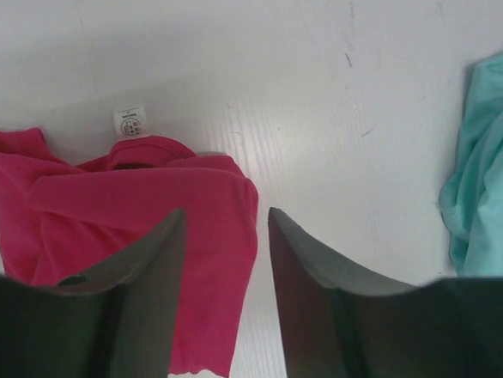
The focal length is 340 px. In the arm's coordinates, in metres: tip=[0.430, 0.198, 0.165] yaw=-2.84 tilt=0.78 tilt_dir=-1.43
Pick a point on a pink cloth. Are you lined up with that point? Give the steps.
Pink cloth: pixel (63, 215)
Where the gripper would land, going straight down: (209, 190)
Gap right in the image ~ -0.097 m
Gap up in the image ~ -0.016 m
Image right, in the arm's axes = (cos(yaw), sin(yaw)) = (cos(-2.84), sin(-2.84)) = (-0.955, -0.297)
Image up, in the arm's axes = (-sin(yaw), cos(yaw)) = (0.297, -0.955)
Move = gap right * image right + gap up * image up = -0.097 * (-0.955, -0.297) + (-0.016) * (0.297, -0.955) = (0.088, 0.044) m
New position = tip + move = (0.430, 0.198) + (0.088, 0.044) = (0.518, 0.242) m
Length of the move = sqrt(0.088**2 + 0.044**2) = 0.098 m
Lined up (within 0.02 m)? 0.098 >= 0.02, so no
